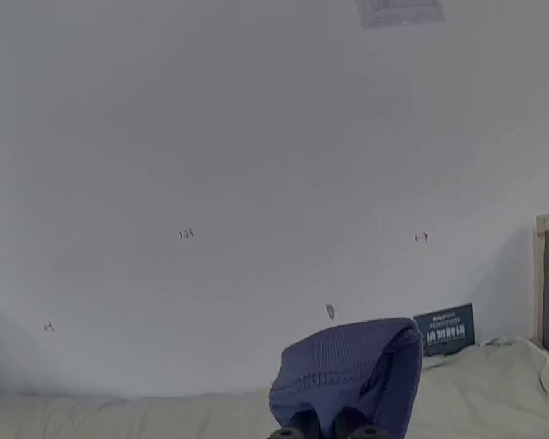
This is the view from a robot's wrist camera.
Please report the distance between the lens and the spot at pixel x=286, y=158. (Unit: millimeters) Roughly 889 millimeters.
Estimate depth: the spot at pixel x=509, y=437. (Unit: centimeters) 46.7 centimeters, roughly.
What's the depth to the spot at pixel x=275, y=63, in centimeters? The depth is 85.8 centimeters.
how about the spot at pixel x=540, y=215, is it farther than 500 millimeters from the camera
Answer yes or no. yes
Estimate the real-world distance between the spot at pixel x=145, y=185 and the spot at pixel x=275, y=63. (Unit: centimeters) About 47.2 centimeters apart.
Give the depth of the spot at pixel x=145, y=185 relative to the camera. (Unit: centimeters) Estimated at 95.5 centimeters.
